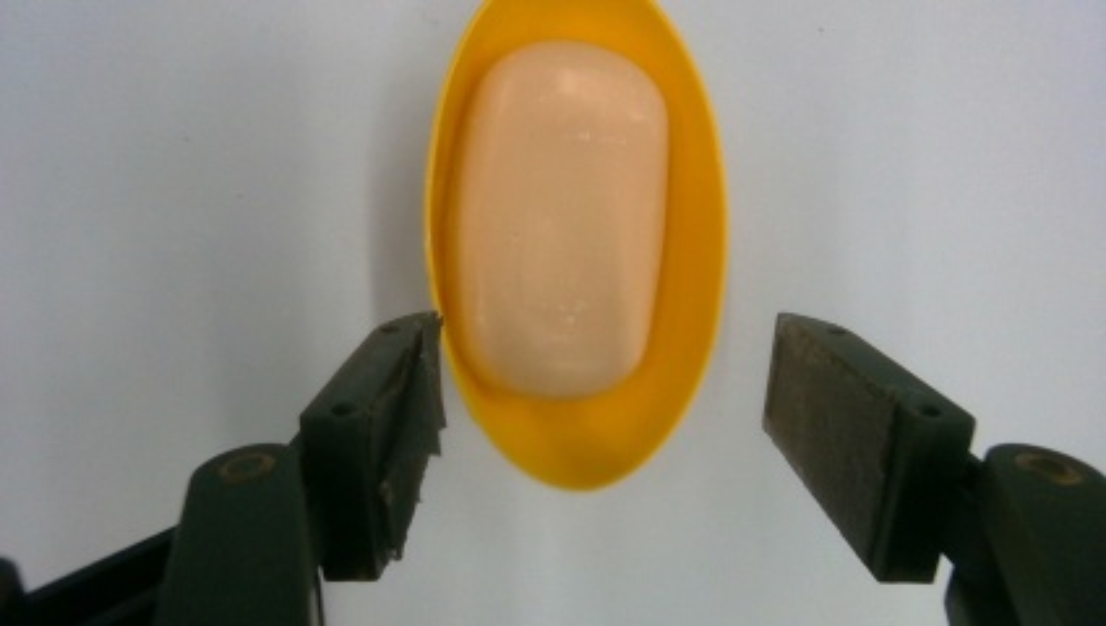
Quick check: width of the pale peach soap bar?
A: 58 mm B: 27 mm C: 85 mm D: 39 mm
A: 58 mm
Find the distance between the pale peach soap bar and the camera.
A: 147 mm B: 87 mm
A: 147 mm
